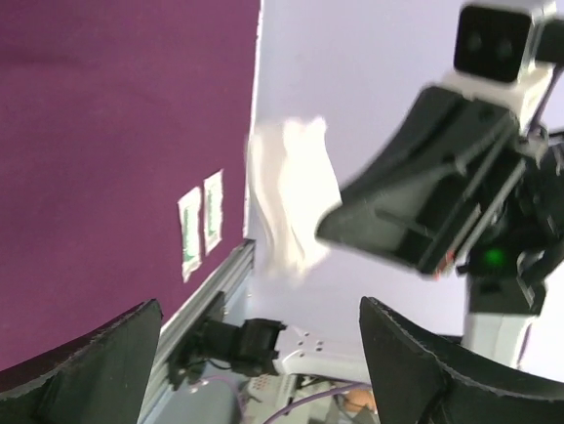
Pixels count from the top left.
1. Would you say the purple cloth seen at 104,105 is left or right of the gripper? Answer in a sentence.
Aligning the TCP with the purple cloth seen at 104,105 requires a shift to the left.
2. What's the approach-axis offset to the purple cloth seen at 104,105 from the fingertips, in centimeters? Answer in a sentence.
Looking down the gripper's axis, the fingertips are behind the purple cloth seen at 104,105 by 21.9 centimeters.
